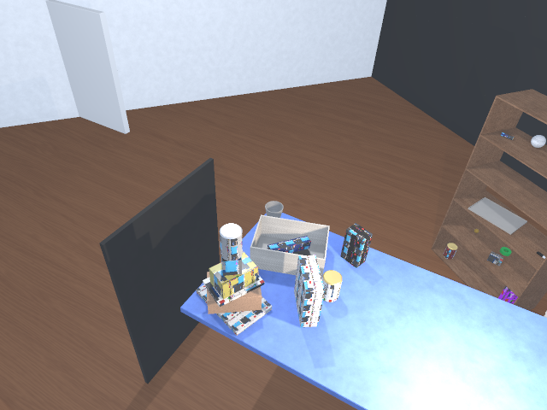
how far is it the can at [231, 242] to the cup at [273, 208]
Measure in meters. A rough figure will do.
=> About 0.6 meters
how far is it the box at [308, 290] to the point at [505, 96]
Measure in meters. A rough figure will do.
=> About 1.8 meters
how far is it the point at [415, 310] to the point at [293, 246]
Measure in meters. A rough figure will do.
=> About 0.5 meters
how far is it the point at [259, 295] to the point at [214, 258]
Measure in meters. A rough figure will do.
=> About 1.0 meters
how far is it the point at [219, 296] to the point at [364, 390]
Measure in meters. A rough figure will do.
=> About 0.6 meters
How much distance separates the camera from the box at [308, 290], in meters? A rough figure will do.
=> About 1.3 meters
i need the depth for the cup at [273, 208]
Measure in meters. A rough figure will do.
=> About 1.9 meters
